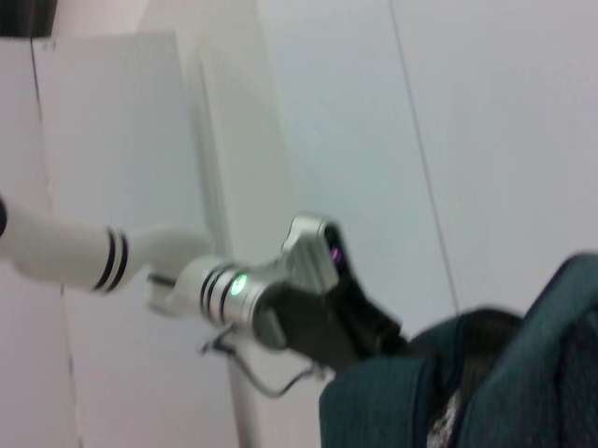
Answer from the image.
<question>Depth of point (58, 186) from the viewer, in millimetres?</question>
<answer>About 1352 mm from the camera.</answer>
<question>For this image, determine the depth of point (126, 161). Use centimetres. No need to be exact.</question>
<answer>Depth: 139 cm.</answer>
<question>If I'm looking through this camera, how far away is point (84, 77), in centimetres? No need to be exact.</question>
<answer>Point (84, 77) sits about 140 cm away.</answer>
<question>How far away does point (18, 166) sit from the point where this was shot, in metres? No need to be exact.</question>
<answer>Looks like 1.34 m.</answer>
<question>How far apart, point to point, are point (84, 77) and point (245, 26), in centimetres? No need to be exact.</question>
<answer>Roughly 48 cm.</answer>
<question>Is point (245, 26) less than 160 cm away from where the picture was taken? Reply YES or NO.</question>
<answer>YES.</answer>
